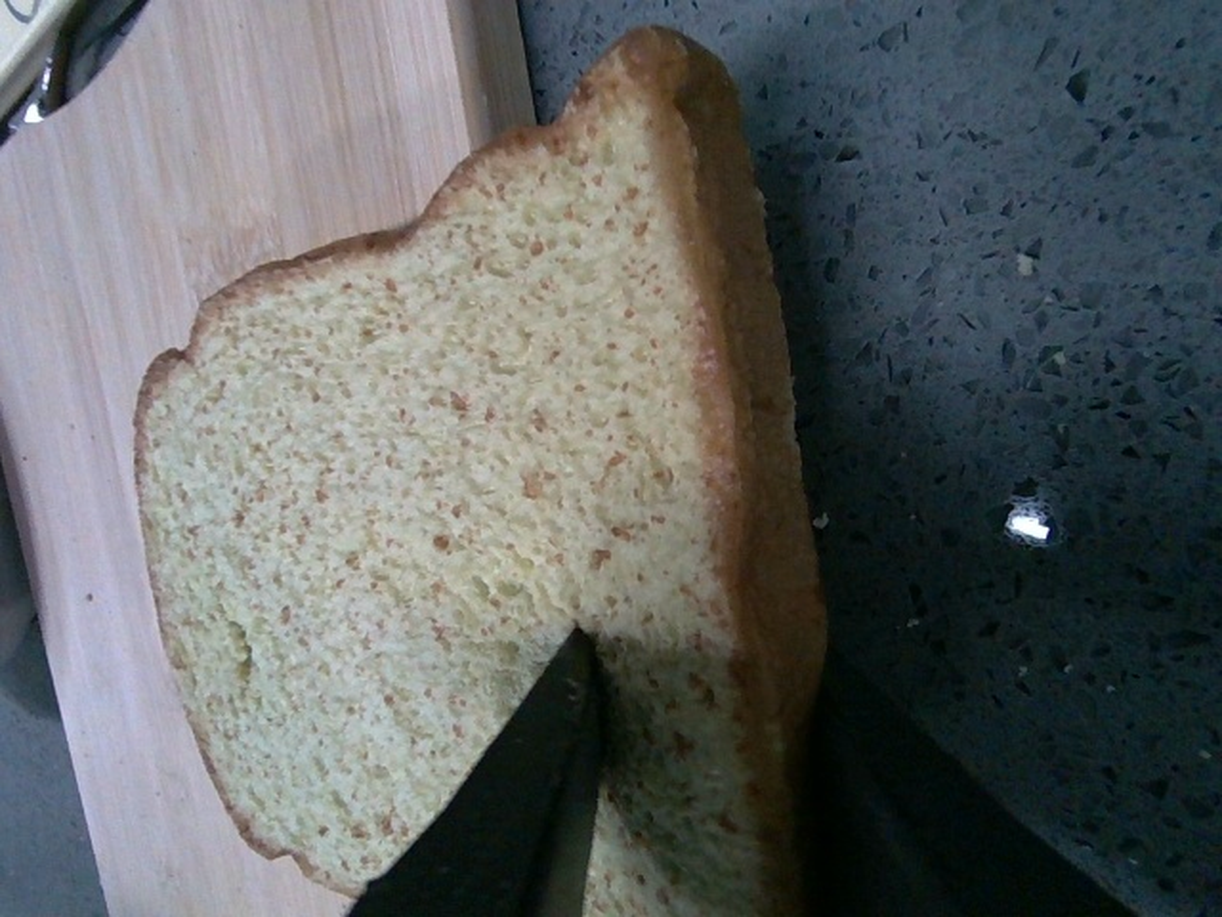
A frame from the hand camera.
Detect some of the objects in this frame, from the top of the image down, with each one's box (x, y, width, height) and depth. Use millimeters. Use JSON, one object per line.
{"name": "wooden cutting board", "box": [0, 0, 533, 917], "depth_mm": 151}
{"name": "bread slice", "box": [136, 29, 689, 888], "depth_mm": 111}

